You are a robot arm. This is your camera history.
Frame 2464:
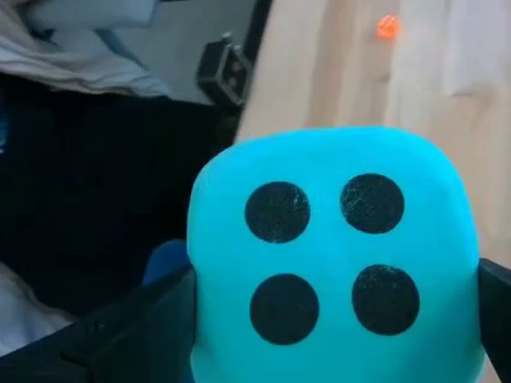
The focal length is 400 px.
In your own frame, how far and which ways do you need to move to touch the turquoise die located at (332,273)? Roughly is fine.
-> left: 4 millimetres / up: 7 millimetres / back: 7 millimetres
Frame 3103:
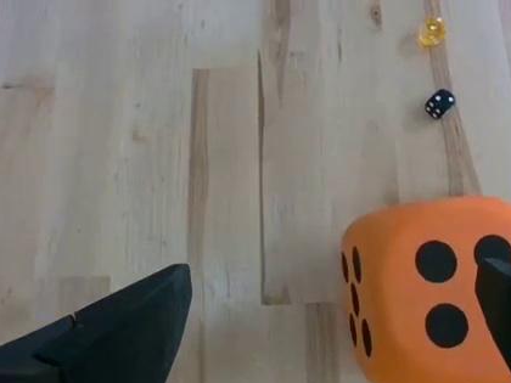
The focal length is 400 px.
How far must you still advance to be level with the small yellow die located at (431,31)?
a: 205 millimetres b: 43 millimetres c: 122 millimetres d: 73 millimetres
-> a
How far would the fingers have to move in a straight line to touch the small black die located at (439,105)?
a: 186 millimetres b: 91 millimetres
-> a
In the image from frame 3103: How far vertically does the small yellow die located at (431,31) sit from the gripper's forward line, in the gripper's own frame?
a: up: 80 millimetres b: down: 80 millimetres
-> a
